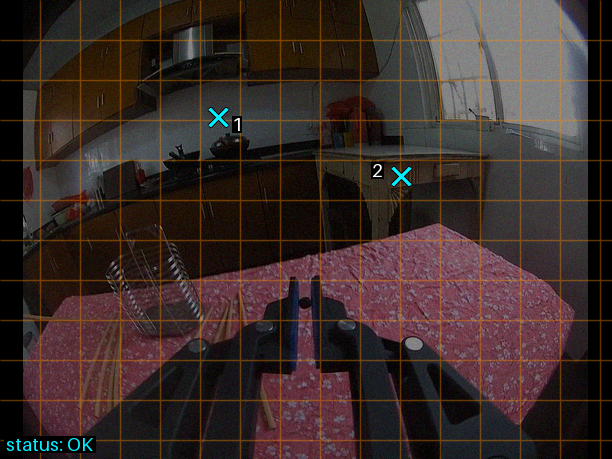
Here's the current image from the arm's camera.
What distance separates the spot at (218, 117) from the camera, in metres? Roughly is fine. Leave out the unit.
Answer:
1.60
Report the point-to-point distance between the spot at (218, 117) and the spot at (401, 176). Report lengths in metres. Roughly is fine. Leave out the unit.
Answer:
1.61
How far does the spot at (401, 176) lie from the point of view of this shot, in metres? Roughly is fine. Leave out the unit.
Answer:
0.72
